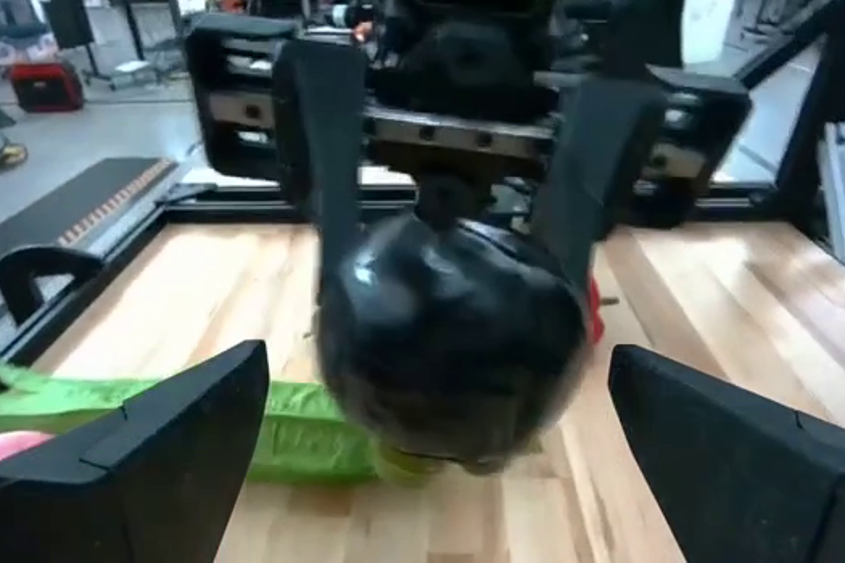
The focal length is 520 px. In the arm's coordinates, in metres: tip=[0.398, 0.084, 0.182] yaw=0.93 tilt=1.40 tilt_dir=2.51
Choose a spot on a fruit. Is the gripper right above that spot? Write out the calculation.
Fruit: at (448, 346)
Going straight down, the gripper lands at: (452, 368)
Offset right in the picture ≈ -0.001 m
Offset up in the picture ≈ -0.003 m
Picture right, in the arm's axes = (cos(yaw), sin(yaw)) = (cos(0.93), sin(0.93)) = (0.598, 0.802)
Picture up, in the arm's axes = (-sin(yaw), cos(yaw)) = (-0.802, 0.598)
Move = offset right × picture right + offset up × picture up = -0.001 × (0.598, 0.802) + (-0.003) × (-0.802, 0.598) = (0.002, -0.003) m
Target = tip + move = (0.398, 0.084) + (0.002, -0.003) = (0.400, 0.081) m
Length of the move = √(0.002² + (-0.003)²) = 0.004 m
Lined up (within 0.02 m)? 0.004 < 0.02, so yes
